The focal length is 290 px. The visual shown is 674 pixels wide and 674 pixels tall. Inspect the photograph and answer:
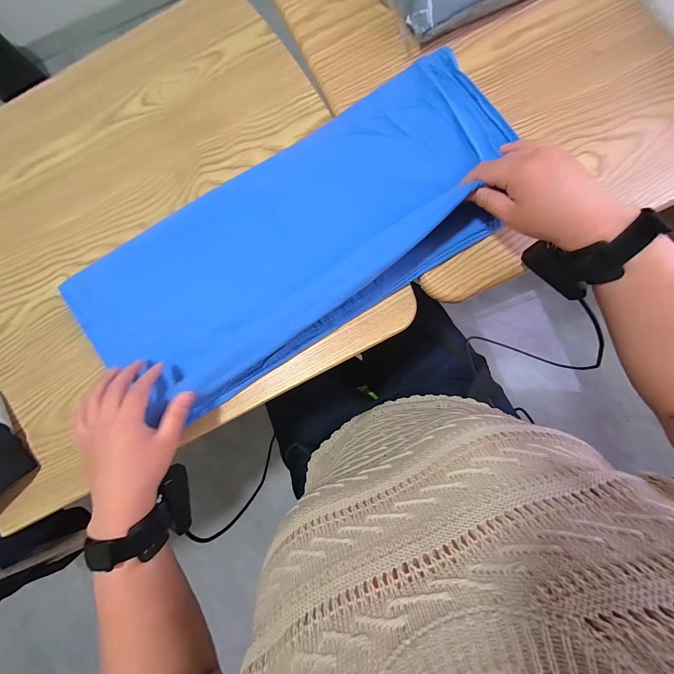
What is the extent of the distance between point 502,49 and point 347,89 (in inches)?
7.88

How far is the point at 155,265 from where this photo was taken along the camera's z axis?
351mm

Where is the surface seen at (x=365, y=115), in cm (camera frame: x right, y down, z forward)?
(3.5, -27.2, 35.2)

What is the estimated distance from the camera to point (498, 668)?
0.118 meters

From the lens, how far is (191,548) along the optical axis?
1067mm

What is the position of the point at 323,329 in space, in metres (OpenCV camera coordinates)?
(-0.017, -0.009, 0.346)

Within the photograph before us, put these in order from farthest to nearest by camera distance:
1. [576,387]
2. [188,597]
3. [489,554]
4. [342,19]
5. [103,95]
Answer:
[576,387]
[103,95]
[342,19]
[188,597]
[489,554]

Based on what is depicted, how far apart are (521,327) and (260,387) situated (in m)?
1.022

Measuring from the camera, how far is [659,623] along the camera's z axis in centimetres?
11.1

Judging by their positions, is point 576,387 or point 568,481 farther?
point 576,387

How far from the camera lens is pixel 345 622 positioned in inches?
6.16

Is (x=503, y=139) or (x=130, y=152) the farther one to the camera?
(x=130, y=152)

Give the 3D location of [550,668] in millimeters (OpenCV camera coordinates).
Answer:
(83, 129, 112)

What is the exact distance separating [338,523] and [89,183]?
0.542 m

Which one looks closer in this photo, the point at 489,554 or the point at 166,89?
the point at 489,554

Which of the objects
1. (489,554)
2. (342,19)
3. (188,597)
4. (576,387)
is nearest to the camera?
(489,554)

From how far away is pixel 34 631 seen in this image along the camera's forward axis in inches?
43.90

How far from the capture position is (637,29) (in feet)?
1.128

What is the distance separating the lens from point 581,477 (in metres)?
0.168

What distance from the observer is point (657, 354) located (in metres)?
0.248

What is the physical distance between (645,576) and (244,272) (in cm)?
37.7

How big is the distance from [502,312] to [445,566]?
107.9 centimetres

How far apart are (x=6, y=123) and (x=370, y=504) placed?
2.453 feet
